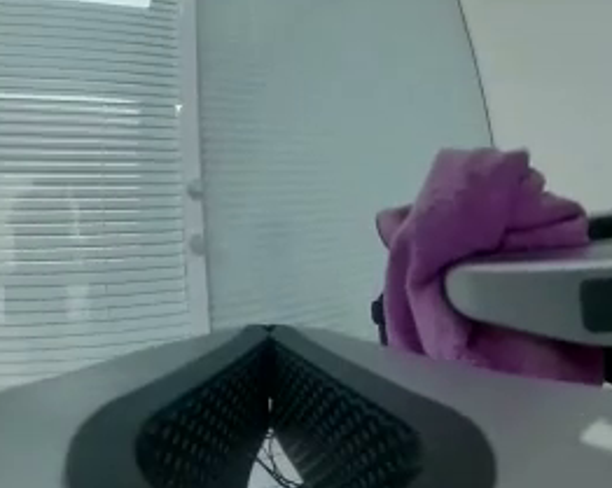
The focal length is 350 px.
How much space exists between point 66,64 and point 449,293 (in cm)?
72.9

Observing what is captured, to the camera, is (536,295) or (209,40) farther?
(209,40)

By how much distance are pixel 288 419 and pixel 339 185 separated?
2.543ft

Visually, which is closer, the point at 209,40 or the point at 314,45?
the point at 209,40

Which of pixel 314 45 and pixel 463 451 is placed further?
pixel 314 45

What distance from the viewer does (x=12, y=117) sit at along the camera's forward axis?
1.582 ft

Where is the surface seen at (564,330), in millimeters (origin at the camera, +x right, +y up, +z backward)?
(91, -35, -116)

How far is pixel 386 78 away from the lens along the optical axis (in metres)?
0.935

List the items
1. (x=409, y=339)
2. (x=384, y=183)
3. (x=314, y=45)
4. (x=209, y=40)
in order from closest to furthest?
(x=409, y=339) < (x=209, y=40) < (x=314, y=45) < (x=384, y=183)

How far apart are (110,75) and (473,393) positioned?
734mm

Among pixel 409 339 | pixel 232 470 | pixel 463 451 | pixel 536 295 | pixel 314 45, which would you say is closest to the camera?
pixel 463 451

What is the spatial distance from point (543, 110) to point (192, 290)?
1.227 metres

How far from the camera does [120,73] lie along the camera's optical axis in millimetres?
576

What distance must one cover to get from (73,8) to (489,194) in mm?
796

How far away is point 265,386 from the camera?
10.9 centimetres

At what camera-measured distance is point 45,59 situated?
19.63 inches

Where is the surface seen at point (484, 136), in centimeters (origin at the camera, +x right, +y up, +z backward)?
(65.8, 36.2, -118.3)

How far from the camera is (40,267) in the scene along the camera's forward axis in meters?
0.533

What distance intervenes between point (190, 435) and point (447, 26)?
1.435 m

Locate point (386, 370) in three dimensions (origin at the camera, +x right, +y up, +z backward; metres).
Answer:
(0.020, -0.031, -0.088)

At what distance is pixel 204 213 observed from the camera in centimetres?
68.4

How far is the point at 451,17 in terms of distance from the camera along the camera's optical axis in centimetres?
112.9

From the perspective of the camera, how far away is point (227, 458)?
93 mm
